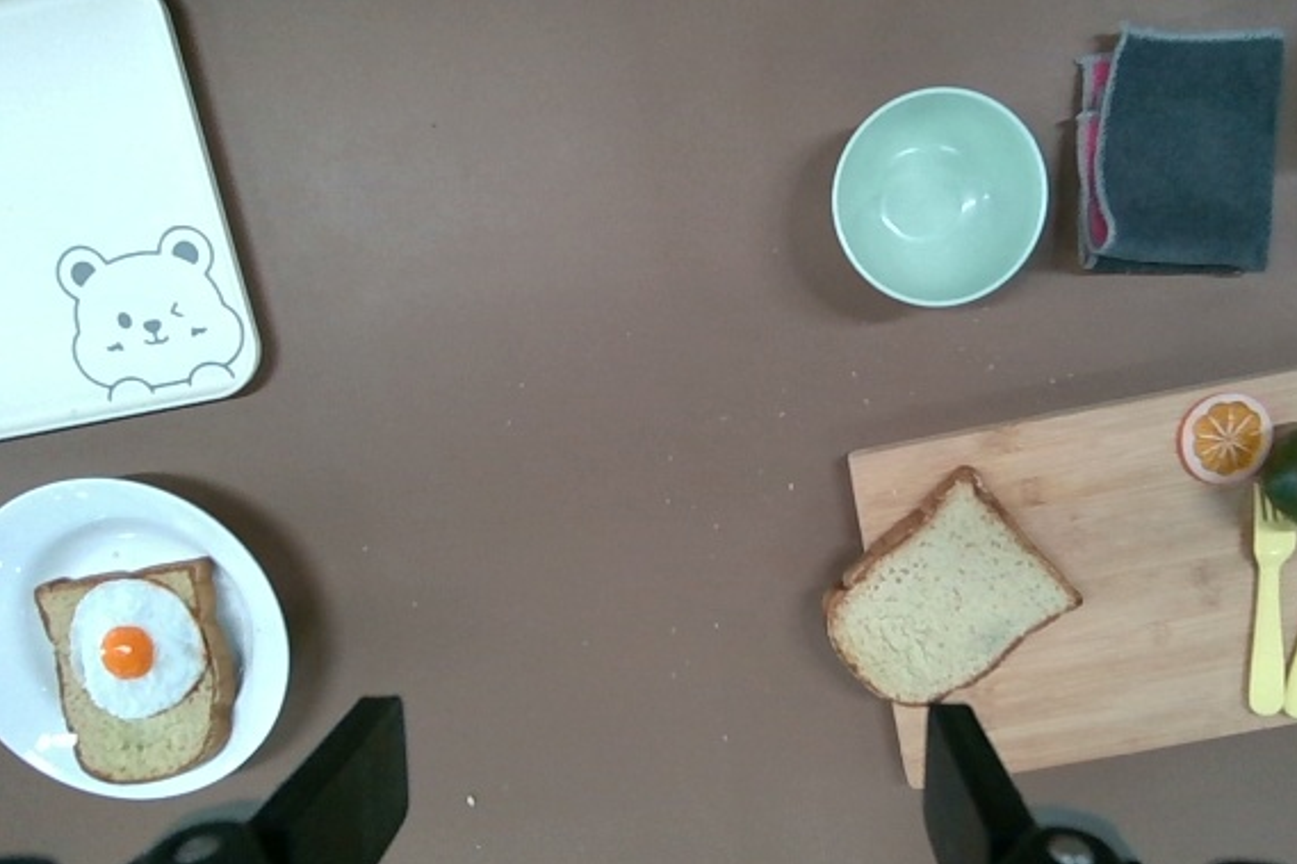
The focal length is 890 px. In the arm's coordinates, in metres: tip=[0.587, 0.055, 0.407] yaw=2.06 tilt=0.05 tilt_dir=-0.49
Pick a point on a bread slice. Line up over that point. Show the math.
Bread slice: pixel (951, 587)
Spot straight below the gripper: (735, 403)
Offset right in the image ≈ 0.135 m
Offset up in the image ≈ -0.113 m
Image right, in the arm's axes = (cos(yaw), sin(yaw)) = (cos(2.06), sin(2.06)) = (-0.470, 0.883)
Image up, in the arm's axes = (-sin(yaw), cos(yaw)) = (-0.883, -0.470)
Move = offset right * image right + offset up * image up = 0.135 * (-0.470, 0.883) + (-0.113) * (-0.883, -0.470) = (0.036, 0.172) m
New position = tip + move = (0.587, 0.055) + (0.036, 0.172) = (0.623, 0.227) m
Distance to move = sqrt(0.036^2 + 0.172^2) = 0.176 m
Lined up before the move (within 0.02 m)? 0.176 >= 0.02, so no
